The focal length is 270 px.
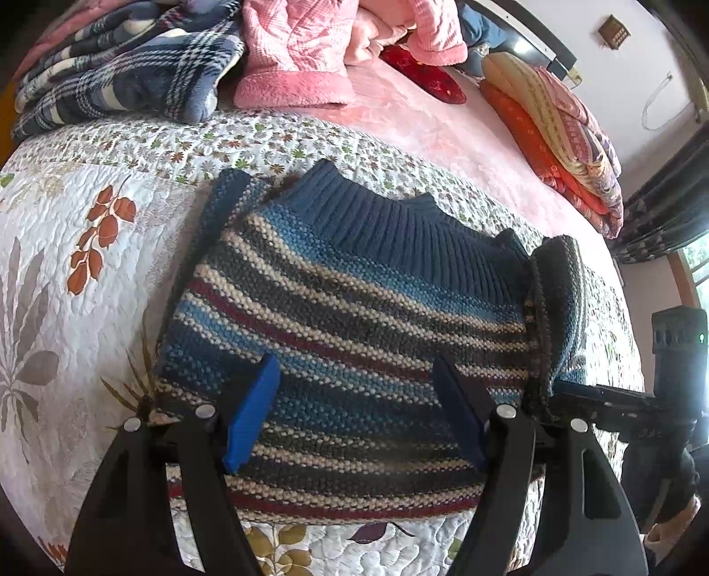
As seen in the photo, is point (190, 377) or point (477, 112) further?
point (477, 112)

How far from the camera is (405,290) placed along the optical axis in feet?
0.62

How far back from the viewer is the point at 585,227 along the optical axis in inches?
22.53

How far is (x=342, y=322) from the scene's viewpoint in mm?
169

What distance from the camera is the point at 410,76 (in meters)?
0.50

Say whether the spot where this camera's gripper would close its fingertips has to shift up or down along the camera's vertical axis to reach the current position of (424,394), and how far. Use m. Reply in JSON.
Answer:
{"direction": "down", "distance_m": 0.031}

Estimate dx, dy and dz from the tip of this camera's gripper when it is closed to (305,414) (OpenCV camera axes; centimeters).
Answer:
(-2.8, 3.3, 0.8)

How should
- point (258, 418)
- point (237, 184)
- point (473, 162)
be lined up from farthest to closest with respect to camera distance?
point (473, 162)
point (237, 184)
point (258, 418)

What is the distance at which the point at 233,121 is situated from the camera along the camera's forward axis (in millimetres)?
234

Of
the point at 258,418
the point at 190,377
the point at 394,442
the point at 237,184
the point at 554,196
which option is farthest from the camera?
the point at 554,196

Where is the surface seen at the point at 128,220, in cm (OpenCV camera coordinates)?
(-18.0, -5.6, 15.4)

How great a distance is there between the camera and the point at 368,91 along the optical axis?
0.38 m

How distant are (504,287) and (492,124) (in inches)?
24.25

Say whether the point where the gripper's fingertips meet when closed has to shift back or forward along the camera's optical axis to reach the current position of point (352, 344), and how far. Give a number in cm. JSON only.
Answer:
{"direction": "forward", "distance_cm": 3.5}

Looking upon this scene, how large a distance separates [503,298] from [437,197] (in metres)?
0.14

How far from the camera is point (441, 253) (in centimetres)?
21.9

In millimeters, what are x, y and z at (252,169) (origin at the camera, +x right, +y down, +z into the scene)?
(-94, -111, 217)

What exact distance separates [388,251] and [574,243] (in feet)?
0.65

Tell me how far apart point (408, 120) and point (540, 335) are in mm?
372

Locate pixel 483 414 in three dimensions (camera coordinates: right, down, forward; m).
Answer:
(0.041, 0.039, 0.074)

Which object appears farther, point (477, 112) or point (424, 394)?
point (477, 112)

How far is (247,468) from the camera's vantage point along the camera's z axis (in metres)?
0.11

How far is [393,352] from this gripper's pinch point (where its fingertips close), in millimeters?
47

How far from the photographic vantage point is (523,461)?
0.05 meters

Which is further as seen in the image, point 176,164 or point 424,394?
point 176,164

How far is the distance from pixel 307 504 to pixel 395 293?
0.15m

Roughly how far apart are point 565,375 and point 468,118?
59.9 centimetres
